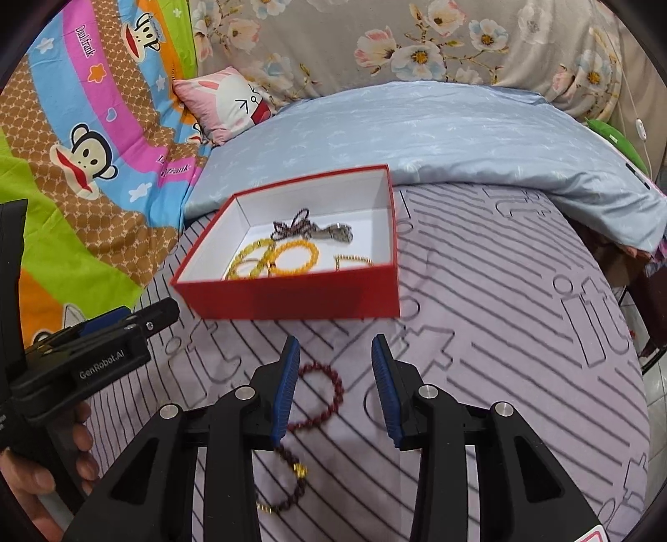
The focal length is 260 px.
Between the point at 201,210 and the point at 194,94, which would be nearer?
the point at 201,210

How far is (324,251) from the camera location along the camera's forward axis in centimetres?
30.8

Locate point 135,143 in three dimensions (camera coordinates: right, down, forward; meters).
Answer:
(-0.546, -0.375, 0.471)

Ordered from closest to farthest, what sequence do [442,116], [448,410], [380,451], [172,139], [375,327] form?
[448,410], [380,451], [375,327], [442,116], [172,139]

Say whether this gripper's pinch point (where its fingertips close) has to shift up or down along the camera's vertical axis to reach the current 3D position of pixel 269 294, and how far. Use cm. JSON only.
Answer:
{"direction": "up", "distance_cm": 2.4}

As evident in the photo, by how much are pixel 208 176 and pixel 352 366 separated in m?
0.578

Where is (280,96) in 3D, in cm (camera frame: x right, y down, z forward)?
(-24.6, -83.3, 93.4)

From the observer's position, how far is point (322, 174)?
0.320m

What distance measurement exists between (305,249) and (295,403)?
187 mm

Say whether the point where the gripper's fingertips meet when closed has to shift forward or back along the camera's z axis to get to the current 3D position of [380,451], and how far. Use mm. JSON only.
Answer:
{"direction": "forward", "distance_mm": 24}

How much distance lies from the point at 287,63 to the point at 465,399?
1221 mm

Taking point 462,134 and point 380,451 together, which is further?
point 462,134

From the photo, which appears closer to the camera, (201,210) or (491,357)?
(491,357)

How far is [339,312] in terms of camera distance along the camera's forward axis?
0.228m

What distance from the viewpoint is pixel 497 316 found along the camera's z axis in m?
0.196

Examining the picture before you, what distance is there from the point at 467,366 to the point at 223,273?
1.002 ft

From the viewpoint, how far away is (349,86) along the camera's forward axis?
876 mm

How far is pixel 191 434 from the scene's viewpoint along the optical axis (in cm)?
6.1

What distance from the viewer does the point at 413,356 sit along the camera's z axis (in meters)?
0.196

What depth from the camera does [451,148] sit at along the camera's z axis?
0.372 meters

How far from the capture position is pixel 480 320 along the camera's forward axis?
19.9 centimetres

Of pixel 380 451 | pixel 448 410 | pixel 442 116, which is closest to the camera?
pixel 448 410

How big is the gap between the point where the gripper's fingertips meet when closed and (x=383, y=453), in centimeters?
9.6

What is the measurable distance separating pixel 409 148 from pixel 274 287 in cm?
34.6

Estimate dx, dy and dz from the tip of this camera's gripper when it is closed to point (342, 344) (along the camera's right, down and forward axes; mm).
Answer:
(6, 19, 90)

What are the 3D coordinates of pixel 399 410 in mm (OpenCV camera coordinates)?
(20, 41, 72)

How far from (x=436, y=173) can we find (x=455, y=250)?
15.2 centimetres
